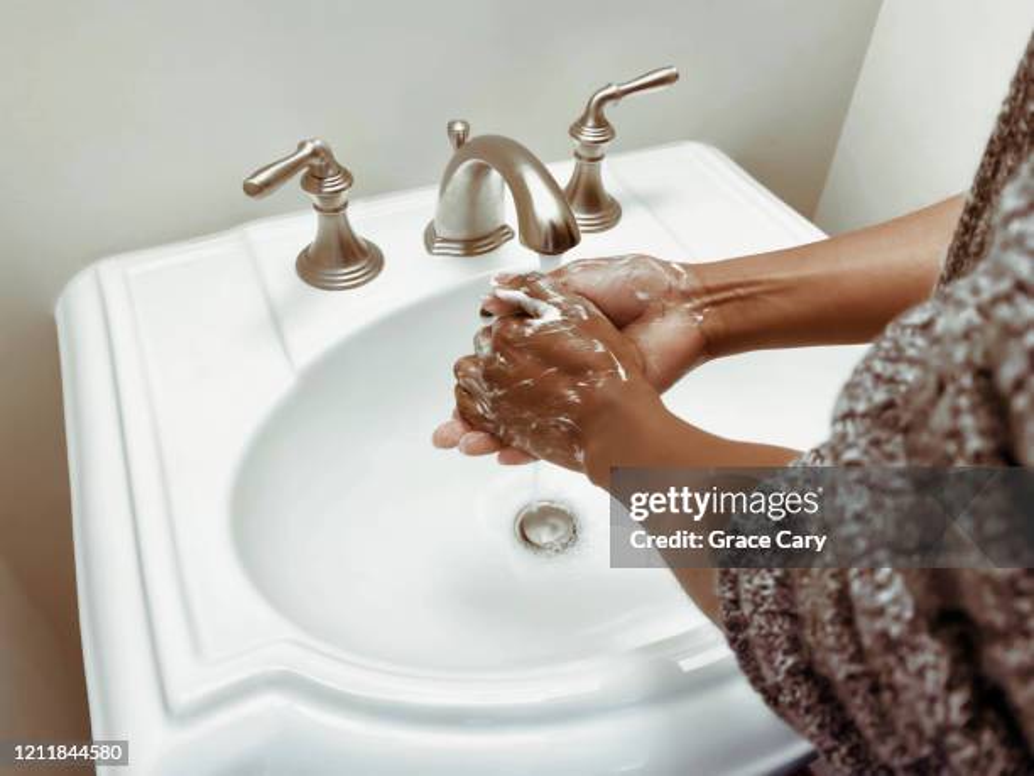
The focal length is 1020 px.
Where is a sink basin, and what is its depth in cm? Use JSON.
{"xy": [426, 521], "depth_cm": 71.7}
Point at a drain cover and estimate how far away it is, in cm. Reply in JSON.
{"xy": [546, 526], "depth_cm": 73.9}
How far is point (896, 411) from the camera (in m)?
0.363
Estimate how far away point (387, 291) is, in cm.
73.0
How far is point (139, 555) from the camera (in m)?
0.571
